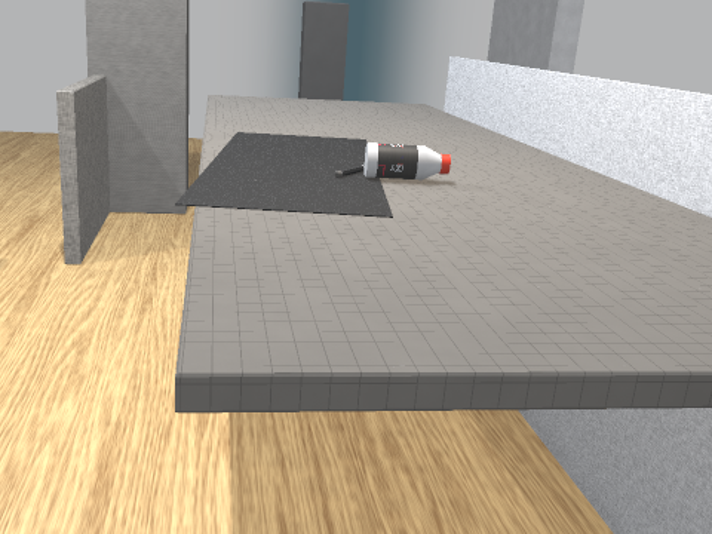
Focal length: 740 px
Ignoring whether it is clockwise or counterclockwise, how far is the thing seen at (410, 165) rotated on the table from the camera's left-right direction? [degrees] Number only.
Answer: 4
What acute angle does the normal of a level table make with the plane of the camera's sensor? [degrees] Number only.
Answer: 18
